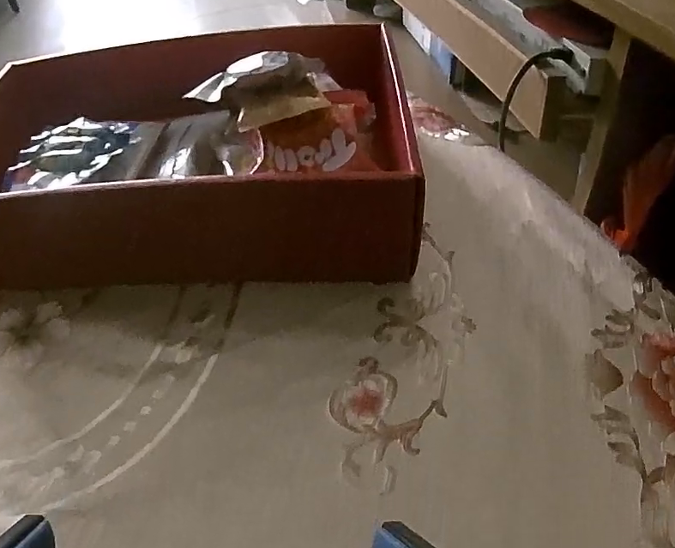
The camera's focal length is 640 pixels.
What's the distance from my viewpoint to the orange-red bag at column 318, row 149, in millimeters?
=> 335 millimeters.
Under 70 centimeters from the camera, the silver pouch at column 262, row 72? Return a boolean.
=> True
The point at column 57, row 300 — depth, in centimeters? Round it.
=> 33 centimeters.
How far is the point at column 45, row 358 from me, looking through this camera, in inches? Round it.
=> 12 inches.
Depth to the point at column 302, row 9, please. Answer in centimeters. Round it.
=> 140 centimeters.
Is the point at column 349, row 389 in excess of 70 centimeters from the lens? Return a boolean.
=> False
